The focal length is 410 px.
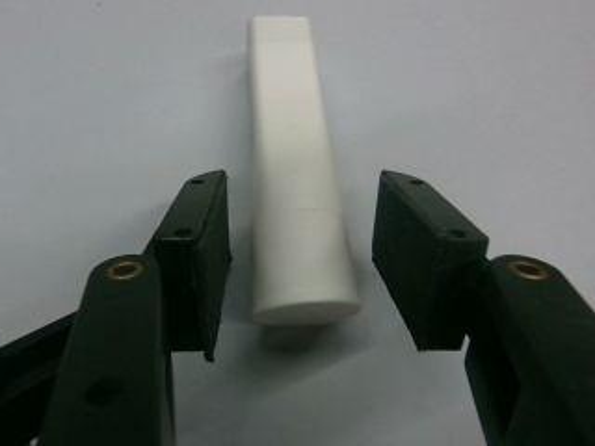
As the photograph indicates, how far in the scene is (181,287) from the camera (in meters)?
0.065

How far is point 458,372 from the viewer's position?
105 mm

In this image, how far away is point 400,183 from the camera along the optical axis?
0.285ft

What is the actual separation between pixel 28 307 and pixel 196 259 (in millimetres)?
65

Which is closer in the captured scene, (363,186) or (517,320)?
(517,320)

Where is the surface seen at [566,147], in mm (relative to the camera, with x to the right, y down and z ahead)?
(91, -26, 141)

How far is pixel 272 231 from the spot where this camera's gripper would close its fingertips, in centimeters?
1.5

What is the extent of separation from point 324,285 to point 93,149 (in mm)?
84

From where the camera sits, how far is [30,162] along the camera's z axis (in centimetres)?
11.6

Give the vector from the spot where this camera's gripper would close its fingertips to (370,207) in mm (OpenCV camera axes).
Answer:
(23, 0, 15)

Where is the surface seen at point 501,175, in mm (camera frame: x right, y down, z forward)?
(65, -15, 133)

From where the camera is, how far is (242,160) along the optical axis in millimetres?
125

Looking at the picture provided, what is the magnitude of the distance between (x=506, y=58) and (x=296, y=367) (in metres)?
0.138

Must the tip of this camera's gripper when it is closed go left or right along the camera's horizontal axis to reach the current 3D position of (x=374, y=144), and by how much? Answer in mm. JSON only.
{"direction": "right", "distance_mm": 26}

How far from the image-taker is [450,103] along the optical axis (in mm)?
144

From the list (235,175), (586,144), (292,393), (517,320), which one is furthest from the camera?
(586,144)

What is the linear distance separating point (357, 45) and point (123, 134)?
0.090 metres

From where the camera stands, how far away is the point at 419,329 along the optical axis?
0.247 ft

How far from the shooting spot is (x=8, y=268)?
10.3 centimetres

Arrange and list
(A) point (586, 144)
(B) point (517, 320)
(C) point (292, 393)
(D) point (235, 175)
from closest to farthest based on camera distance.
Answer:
(B) point (517, 320), (C) point (292, 393), (D) point (235, 175), (A) point (586, 144)

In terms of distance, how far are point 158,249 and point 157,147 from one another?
6.9 cm

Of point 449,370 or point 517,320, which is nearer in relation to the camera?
point 517,320

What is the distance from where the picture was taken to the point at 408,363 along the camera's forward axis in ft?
0.343

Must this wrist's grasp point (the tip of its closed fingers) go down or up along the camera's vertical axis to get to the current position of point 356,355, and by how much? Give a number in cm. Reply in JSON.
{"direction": "down", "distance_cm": 3.8}

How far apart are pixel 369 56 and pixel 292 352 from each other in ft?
0.356

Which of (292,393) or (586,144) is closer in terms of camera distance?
(292,393)

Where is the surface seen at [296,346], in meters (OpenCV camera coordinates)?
(0.000, 0.032, 0.103)
